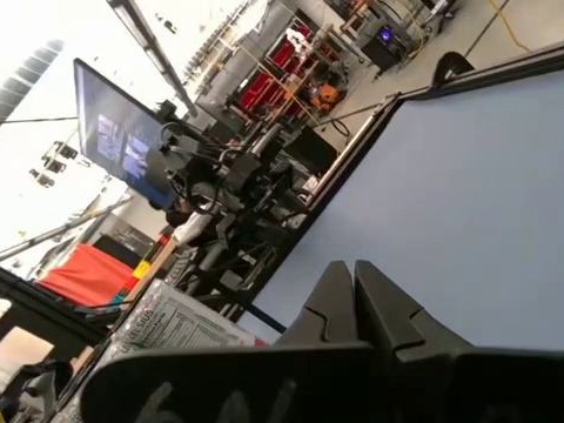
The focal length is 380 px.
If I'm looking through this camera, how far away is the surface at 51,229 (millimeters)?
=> around 3902 millimeters
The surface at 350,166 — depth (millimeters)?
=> around 793 millimeters
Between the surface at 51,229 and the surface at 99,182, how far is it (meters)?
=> around 0.631 meters
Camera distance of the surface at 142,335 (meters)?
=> around 0.311 meters
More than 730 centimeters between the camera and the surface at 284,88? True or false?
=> false
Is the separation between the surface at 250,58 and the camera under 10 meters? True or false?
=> true
